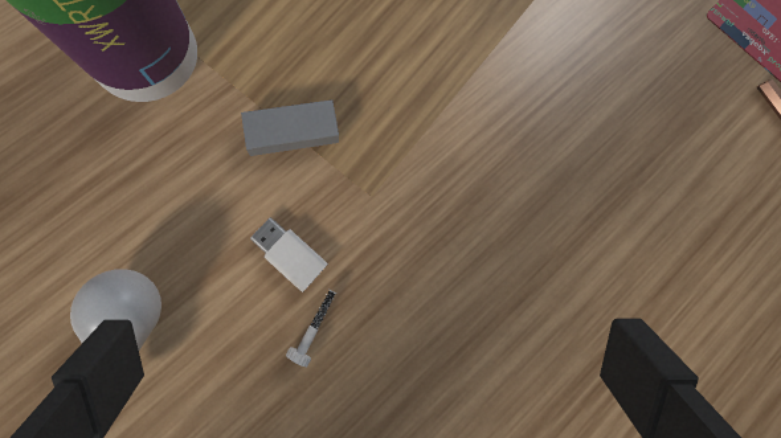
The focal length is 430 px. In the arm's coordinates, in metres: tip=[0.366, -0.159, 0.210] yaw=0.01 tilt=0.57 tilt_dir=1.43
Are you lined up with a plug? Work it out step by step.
Plug: pixel (289, 254)
Where the gripper would land: (343, 312)
Error right in the image ≈ -0.028 m
Error up in the image ≈ 0.029 m
Image right, in the arm's axes = (cos(yaw), sin(yaw)) = (cos(0.01), sin(0.01)) = (1.000, 0.010)
Image up, in the arm's axes = (-sin(yaw), cos(yaw)) = (-0.010, 1.000)
Move = error right * image right + error up * image up = -0.028 * (1.000, 0.010) + 0.029 * (-0.010, 1.000) = (-0.028, 0.029) m
Goal = tip + move = (0.366, -0.159) + (-0.028, 0.029) = (0.338, -0.130) m
Length of the move = sqrt((-0.028)^2 + 0.029^2) = 0.040 m
Lined up (within 0.02 m)? 0.040 >= 0.02, so no
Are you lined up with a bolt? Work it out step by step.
Bolt: pixel (310, 335)
Where the gripper would land: (343, 312)
Error right in the image ≈ -0.016 m
Error up in the image ≈ -0.010 m
Image right, in the arm's axes = (cos(yaw), sin(yaw)) = (cos(0.01), sin(0.01)) = (1.000, 0.010)
Image up, in the arm's axes = (-sin(yaw), cos(yaw)) = (-0.010, 1.000)
Move = error right * image right + error up * image up = -0.016 * (1.000, 0.010) + (-0.010) * (-0.010, 1.000) = (-0.016, -0.010) m
Goal = tip + move = (0.366, -0.159) + (-0.016, -0.010) = (0.350, -0.169) m
Length of the move = sqrt((-0.016)^2 + (-0.010)^2) = 0.019 m
Lined up (within 0.02 m)? 0.019 < 0.02, so yes
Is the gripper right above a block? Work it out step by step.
Block: pixel (290, 127)
Where the gripper would land: (343, 312)
Error right in the image ≈ -0.029 m
Error up in the image ≈ 0.095 m
Image right, in the arm's axes = (cos(yaw), sin(yaw)) = (cos(0.01), sin(0.01)) = (1.000, 0.010)
Image up, in the arm's axes = (-sin(yaw), cos(yaw)) = (-0.010, 1.000)
Move = error right * image right + error up * image up = -0.029 * (1.000, 0.010) + 0.095 * (-0.010, 1.000) = (-0.030, 0.095) m
Goal = tip + move = (0.366, -0.159) + (-0.030, 0.095) = (0.336, -0.064) m
Length of the move = sqrt((-0.030)^2 + 0.095^2) = 0.100 m
Lined up (within 0.02 m)? 0.100 >= 0.02, so no
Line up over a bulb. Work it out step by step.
Bulb: pixel (117, 303)
Where the gripper would land: (343, 312)
Error right in the image ≈ -0.097 m
Error up in the image ≈ 0.006 m
Image right, in the arm's axes = (cos(yaw), sin(yaw)) = (cos(0.01), sin(0.01)) = (1.000, 0.010)
Image up, in the arm's axes = (-sin(yaw), cos(yaw)) = (-0.010, 1.000)
Move = error right * image right + error up * image up = -0.097 * (1.000, 0.010) + 0.006 * (-0.010, 1.000) = (-0.097, 0.005) m
Goal = tip + move = (0.366, -0.159) + (-0.097, 0.005) = (0.269, -0.154) m
Length of the move = sqrt((-0.097)^2 + 0.005^2) = 0.097 m
Already lined up (within 0.02 m)? 0.097 >= 0.02, so no
